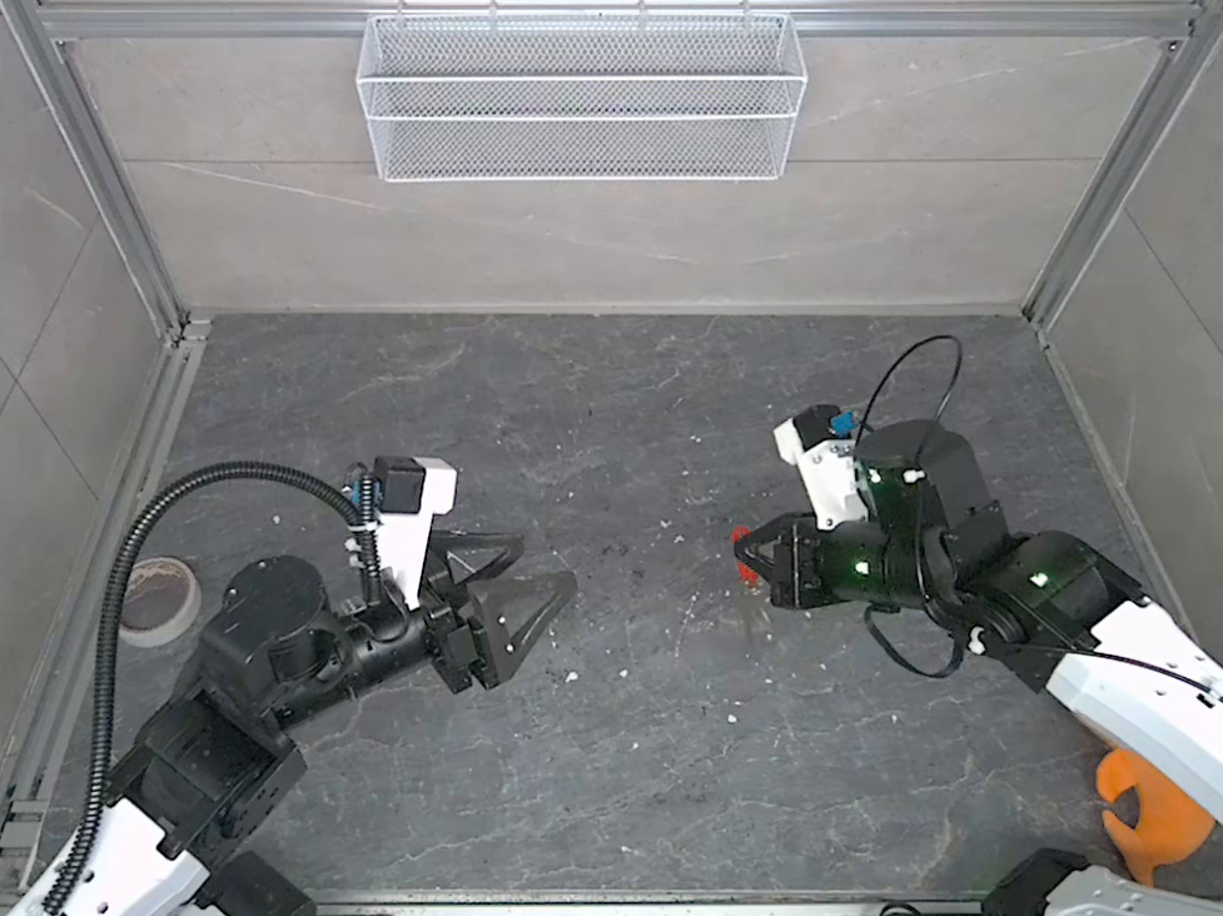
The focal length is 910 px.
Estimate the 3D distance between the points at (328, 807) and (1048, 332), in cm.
109.3
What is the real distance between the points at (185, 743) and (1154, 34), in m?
1.096
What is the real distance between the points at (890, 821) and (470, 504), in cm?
52.8
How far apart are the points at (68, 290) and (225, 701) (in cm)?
67.0
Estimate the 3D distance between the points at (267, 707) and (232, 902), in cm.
24.5
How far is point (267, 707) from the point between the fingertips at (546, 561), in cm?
21.1
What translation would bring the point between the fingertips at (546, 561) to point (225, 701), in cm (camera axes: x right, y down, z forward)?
-18.7, 6.3, -10.6
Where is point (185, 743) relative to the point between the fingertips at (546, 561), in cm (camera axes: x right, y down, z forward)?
-20.2, 8.0, -12.8
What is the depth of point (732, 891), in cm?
79.7
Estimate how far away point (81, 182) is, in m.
1.056
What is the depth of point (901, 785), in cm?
84.9
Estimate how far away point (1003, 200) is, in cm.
113.2
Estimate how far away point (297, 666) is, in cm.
51.8
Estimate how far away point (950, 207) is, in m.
1.133
